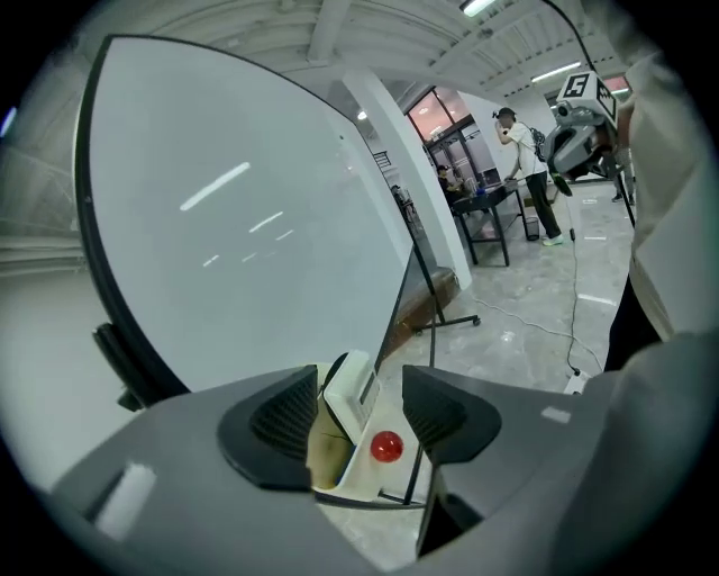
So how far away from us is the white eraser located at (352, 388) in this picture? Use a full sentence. In camera coordinates, the white eraser located at (352, 388) has a depth of 13 cm.
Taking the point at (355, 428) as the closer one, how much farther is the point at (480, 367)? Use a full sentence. In this image, the point at (480, 367) is behind the point at (355, 428) by roughly 86 cm.
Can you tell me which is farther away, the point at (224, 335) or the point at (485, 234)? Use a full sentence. Depth comparison of the point at (224, 335) and the point at (485, 234): the farther is the point at (485, 234).
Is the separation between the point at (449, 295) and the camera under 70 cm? No
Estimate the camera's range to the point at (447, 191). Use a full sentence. The point at (447, 191) is at a depth of 316 cm.
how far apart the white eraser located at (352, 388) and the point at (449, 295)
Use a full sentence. The distance separating the white eraser located at (352, 388) and the point at (449, 295) is roughly 184 cm.
